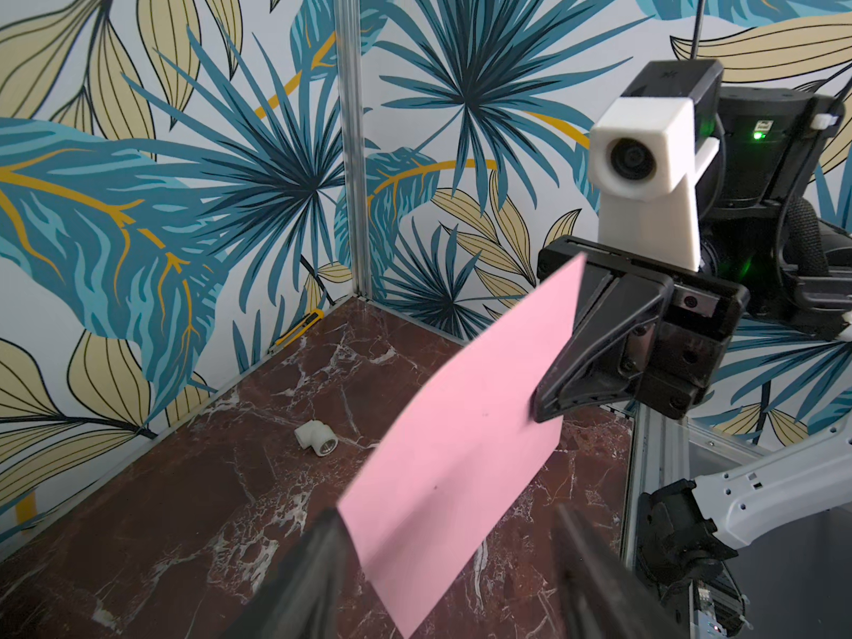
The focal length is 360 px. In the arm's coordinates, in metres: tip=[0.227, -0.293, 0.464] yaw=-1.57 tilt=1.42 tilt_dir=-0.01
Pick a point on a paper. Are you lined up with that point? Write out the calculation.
Paper: at (449, 469)
Going straight down, the gripper lands at: (424, 627)
Error right in the picture ≈ 0.002 m
Error up in the picture ≈ 0.022 m
Picture right, in the arm's axes = (cos(yaw), sin(yaw)) = (cos(-1.57), sin(-1.57)) = (0.001, -1.000)
Picture up, in the arm's axes = (-sin(yaw), cos(yaw)) = (1.000, 0.001)
Move = error right · picture right + error up · picture up = 0.002 · (0.001, -1.000) + 0.022 · (1.000, 0.001) = (0.022, -0.002) m
Target = tip + move = (0.227, -0.293) + (0.022, -0.002) = (0.249, -0.295) m
Length of the move = √(0.022² + (-0.002)²) = 0.022 m
Lined up (within 0.02 m)? 0.022 ≥ 0.02, so no
